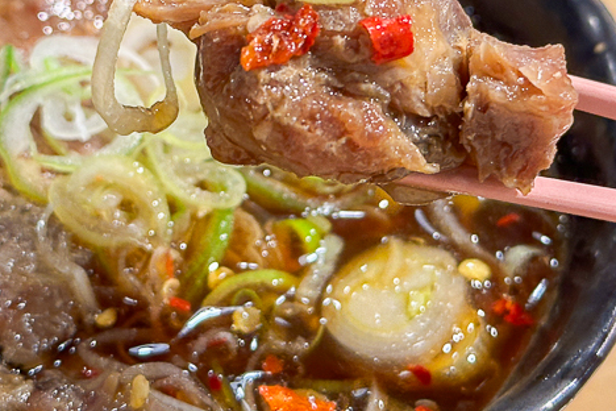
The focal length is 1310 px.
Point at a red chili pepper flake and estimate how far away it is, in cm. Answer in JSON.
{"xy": [281, 38], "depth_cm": 15.6}
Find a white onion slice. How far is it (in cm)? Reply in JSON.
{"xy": [112, 48], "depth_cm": 17.8}
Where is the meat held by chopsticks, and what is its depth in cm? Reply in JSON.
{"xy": [353, 41], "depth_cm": 15.7}
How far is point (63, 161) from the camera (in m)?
0.203
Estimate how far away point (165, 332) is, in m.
0.196
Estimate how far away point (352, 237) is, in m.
0.208
